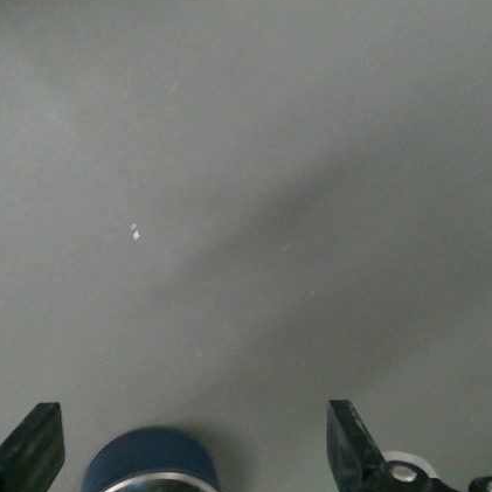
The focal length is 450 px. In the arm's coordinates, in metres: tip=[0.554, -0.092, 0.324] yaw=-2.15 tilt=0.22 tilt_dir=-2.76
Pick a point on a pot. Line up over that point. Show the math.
Pot: at (150, 459)
Spot straight below the gripper: (158, 252)
Offset right in the picture: about -0.021 m
Offset up in the picture: about -0.213 m
Picture right, in the arm's axes = (cos(yaw), sin(yaw)) = (cos(-2.15), sin(-2.15)) = (-0.547, -0.837)
Picture up, in the arm's axes = (-sin(yaw), cos(yaw)) = (0.837, -0.547)
Move = offset right * picture right + offset up * picture up = -0.021 * (-0.547, -0.837) + (-0.213) * (0.837, -0.547) = (-0.167, 0.134) m
New position = tip + move = (0.554, -0.092) + (-0.167, 0.134) = (0.387, 0.042) m
Length of the move = sqrt((-0.167)^2 + 0.134^2) = 0.214 m
Already lined up (within 0.02 m)? 0.214 >= 0.02, so no
